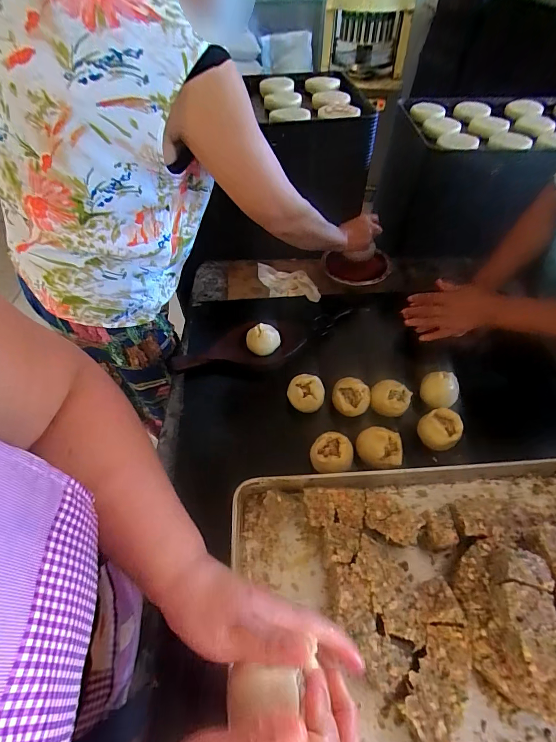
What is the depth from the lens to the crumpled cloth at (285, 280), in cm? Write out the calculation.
Opposite edges: (258, 279), (318, 289)
Physical size across the view: about 16.6 cm
Size in the image = sqrt((318 - 258)^2 + (289 - 279)^2) = 61 px
Focal length: about 360 px
Depth = focal length * physical size / size in the image = 360 * 16.6 / 61 = 98.0 cm
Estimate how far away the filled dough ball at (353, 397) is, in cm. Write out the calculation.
Opposite edges: (350, 377), (350, 417)
Physical size across the view: about 8.1 cm
Size in the image = 417 - 377 = 40 px
Depth = focal length * physical size / size in the image = 360 * 8.1 / 40 = 72.9 cm
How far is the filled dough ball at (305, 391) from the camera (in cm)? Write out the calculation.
Opposite edges: (305, 373), (305, 413)
Physical size across the view: about 8.0 cm
Size in the image = 413 - 373 = 40 px
Depth = focal length * physical size / size in the image = 360 * 8.0 / 40 = 72.0 cm
